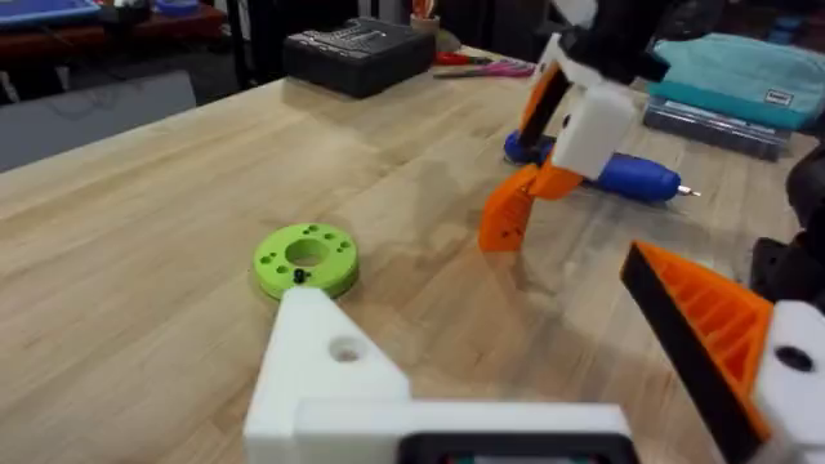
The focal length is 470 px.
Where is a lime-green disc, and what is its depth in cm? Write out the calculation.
Position in the image: (311, 250)
Endpoints: (254, 261), (356, 259)
Apparent size = √((356 - 254)² + (261 - 259)²) = 102 px
Actual size ≈ 8.5 cm
Distance from the camera = focal length × actual size / apparent size = 470 × 8.5 / 102 = 39.2 cm
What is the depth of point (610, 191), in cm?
56.3
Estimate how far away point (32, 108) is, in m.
1.226
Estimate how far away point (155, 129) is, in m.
0.607
